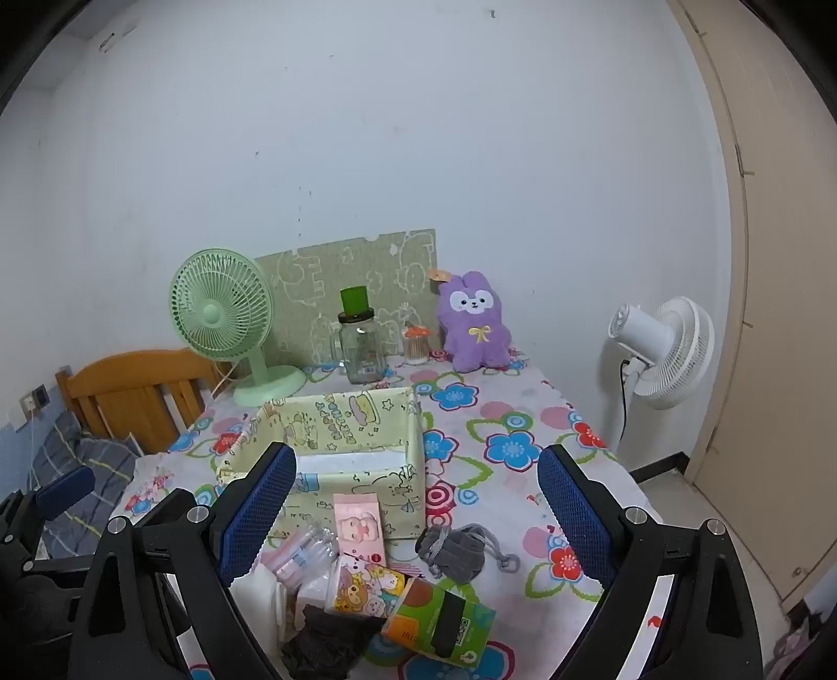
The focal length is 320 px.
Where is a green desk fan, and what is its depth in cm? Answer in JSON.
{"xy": [219, 301], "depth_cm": 47.5}
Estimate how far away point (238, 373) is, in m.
0.755
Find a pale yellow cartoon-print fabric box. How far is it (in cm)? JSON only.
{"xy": [338, 423], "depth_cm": 39.8}
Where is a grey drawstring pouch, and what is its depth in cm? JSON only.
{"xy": [454, 553], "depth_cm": 23.4}
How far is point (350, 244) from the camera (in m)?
0.679
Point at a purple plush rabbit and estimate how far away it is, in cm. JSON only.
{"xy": [477, 338], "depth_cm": 62.1}
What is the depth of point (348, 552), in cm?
24.1
